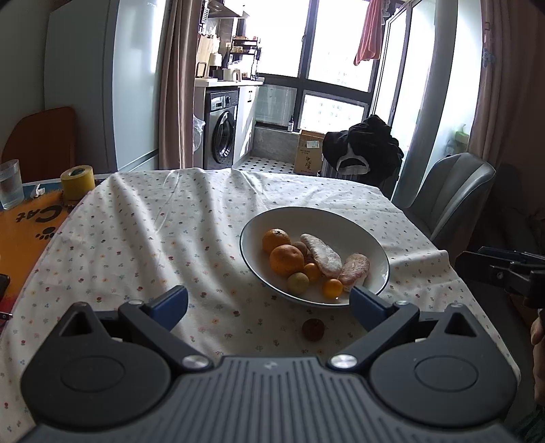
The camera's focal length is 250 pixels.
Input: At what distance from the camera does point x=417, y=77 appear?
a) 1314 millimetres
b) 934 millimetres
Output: a
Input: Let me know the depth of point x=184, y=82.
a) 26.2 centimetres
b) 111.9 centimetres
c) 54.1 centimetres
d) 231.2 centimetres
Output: b
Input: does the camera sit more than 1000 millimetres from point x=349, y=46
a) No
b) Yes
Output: b
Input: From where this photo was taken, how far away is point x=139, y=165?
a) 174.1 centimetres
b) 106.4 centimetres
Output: b
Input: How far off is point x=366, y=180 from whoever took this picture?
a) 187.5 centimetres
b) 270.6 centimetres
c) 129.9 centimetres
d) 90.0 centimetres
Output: c
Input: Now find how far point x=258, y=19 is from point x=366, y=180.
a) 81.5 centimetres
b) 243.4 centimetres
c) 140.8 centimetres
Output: b
